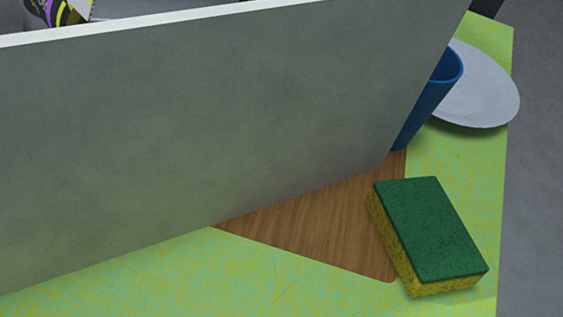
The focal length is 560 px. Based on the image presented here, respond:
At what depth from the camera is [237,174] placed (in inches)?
17.49

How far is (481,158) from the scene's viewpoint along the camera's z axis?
62.5 cm

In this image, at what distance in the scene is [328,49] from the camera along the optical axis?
1.264 feet

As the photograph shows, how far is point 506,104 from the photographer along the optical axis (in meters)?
0.67

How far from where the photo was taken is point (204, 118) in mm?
371

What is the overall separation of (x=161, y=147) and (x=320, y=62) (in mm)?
123

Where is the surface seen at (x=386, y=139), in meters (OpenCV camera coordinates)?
(0.100, -0.018, 0.536)

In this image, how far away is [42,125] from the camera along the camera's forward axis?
0.30 metres

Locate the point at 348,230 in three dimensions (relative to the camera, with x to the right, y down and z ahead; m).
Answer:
(0.061, 0.065, 0.515)

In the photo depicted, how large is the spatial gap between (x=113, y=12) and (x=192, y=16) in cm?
6.5

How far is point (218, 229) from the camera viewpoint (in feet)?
1.59

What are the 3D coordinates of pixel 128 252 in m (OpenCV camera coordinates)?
(-0.122, 0.075, 0.447)

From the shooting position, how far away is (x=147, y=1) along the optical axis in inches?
13.83

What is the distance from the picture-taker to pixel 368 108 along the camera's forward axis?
0.47m

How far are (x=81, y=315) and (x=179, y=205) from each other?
106 mm

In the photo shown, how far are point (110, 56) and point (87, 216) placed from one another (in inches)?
5.43
